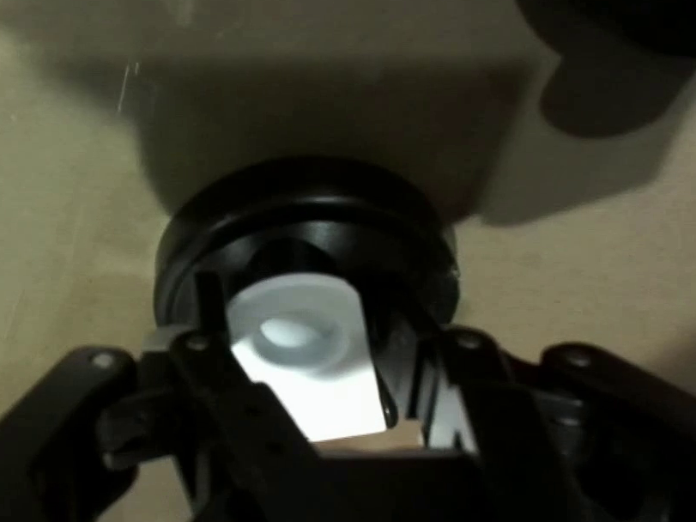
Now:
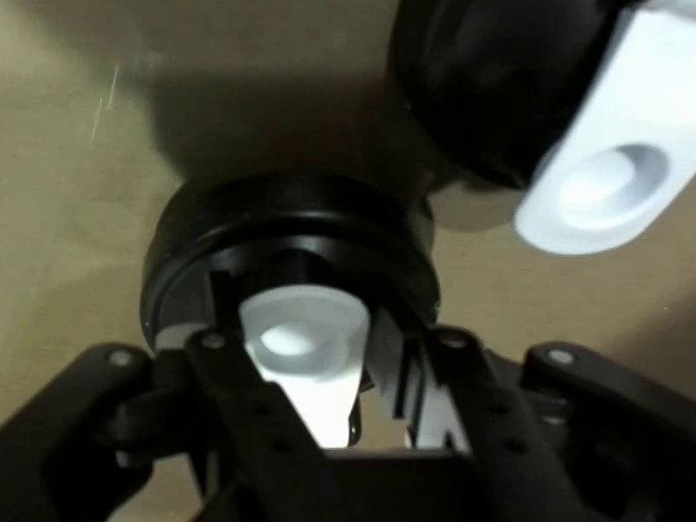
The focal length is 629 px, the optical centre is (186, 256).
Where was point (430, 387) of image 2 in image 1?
on the gripper
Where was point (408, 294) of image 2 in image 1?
moved
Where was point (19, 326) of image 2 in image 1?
[38, 283]
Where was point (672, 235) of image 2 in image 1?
out of view
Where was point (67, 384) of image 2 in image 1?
on the gripper
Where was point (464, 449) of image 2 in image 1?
on the gripper
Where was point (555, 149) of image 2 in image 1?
out of view
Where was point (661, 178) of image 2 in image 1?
out of view
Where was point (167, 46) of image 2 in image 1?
out of view
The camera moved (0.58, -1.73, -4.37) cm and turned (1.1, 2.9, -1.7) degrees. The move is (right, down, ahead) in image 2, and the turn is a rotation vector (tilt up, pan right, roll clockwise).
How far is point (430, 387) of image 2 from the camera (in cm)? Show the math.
Match in image 1: it moves with the camera, so can't triangulate
Depth ≈ 12.4 cm
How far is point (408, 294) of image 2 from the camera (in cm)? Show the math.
Match in image 1: it moved, so can't triangulate
Depth ≈ 17.4 cm
